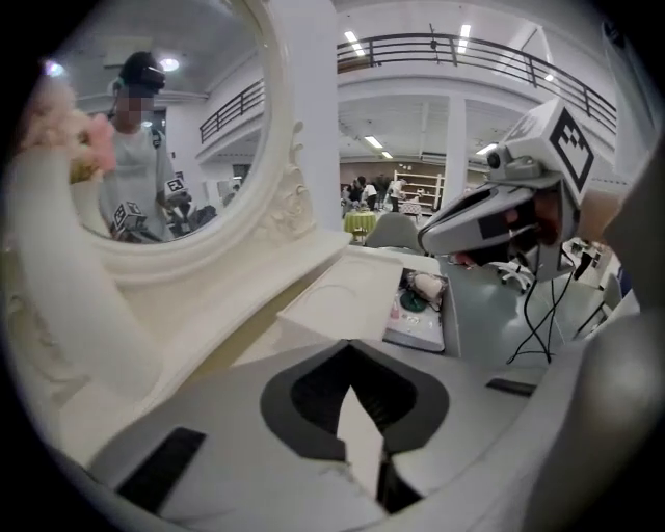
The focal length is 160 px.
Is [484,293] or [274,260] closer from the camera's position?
[274,260]

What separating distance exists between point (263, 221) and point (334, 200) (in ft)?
1.361

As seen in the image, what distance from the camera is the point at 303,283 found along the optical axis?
0.301 meters

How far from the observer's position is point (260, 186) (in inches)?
11.40

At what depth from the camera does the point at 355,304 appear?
0.227 metres

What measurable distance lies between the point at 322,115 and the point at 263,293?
24.33 inches

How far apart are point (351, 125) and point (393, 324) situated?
421.9 centimetres

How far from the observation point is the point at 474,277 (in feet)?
5.118

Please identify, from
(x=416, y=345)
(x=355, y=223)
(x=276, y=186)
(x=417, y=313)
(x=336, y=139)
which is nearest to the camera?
(x=416, y=345)

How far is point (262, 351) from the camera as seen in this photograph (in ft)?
0.737

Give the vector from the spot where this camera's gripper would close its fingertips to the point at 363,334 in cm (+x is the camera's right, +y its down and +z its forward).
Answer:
(1.7, 3.2, 6.3)

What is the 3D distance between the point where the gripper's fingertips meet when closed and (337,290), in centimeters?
15.1

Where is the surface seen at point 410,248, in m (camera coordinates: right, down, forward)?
(0.527, -0.094, 1.140)

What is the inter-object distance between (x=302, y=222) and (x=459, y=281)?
1850 mm

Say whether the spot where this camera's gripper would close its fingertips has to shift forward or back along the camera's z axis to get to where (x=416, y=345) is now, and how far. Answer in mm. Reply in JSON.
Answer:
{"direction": "forward", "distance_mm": 105}

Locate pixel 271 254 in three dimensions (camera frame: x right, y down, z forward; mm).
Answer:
(-165, -17, 350)

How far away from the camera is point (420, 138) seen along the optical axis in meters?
3.206

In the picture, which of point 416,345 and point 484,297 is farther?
point 484,297

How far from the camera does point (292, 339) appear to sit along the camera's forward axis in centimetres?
21.1

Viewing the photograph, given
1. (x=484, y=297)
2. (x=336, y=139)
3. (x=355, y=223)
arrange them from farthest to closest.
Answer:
(x=355, y=223), (x=484, y=297), (x=336, y=139)

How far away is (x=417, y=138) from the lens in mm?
3234

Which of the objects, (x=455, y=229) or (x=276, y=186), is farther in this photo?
(x=276, y=186)

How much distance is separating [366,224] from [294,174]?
265.3 cm

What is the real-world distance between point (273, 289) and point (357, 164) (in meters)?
5.342

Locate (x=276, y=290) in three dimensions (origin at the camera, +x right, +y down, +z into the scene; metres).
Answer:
(-0.105, 0.047, 0.241)

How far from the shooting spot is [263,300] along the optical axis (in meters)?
0.218

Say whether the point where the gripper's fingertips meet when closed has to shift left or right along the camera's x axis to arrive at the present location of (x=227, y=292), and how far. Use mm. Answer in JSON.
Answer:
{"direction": "left", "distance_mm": 201}
